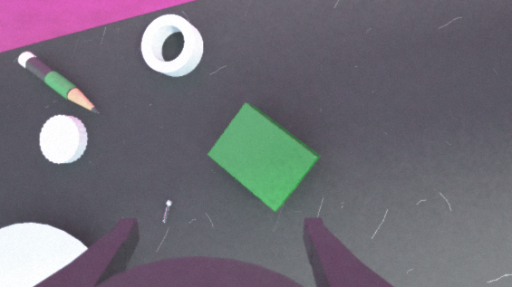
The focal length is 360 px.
Question: Straight-line distance, gripper fingertips to the plate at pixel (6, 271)? Answer in centimeters. Just the number.
Answer: 30.9

Question: State the lateral offset of the cap with respect to the gripper tips. Answer in centimeters. Just the number. Positive means left.
Answer: 15.8

Question: Relative to the hand, does the bolt fall on the left or right?
Answer: left

Question: how much do i slide the jaws over and up or down so they're lined up on the roll of tape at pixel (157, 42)
Answer in centimeters. Just the number. Count left and down as positive.
Answer: 6.6, -6.7

